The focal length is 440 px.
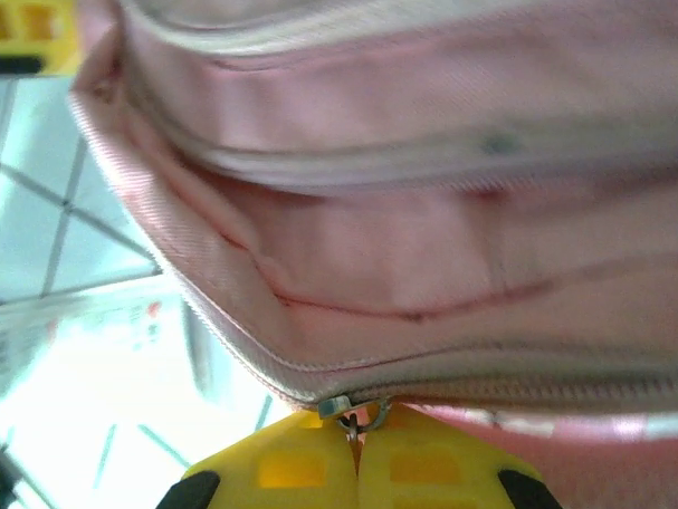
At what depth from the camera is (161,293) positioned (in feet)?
0.837

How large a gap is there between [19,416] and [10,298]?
89mm

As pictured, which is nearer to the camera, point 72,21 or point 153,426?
point 72,21

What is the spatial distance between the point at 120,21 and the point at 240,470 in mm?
148

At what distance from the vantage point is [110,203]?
28.5 centimetres

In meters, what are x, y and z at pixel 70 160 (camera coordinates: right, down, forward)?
(-0.184, -0.065, 0.304)

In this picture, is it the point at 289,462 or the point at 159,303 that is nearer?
the point at 289,462

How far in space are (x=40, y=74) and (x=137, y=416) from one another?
201 mm

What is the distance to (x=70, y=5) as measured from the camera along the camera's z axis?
0.486ft

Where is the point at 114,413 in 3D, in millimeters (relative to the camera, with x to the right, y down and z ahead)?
(-143, 102, 280)

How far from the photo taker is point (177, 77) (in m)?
0.140

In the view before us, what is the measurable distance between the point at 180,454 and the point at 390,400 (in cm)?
22.0

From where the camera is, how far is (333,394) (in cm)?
8.0

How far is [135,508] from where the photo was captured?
0.892ft

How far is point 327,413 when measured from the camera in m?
0.079

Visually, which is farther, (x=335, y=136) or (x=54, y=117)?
(x=54, y=117)

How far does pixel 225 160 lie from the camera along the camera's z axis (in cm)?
13.0
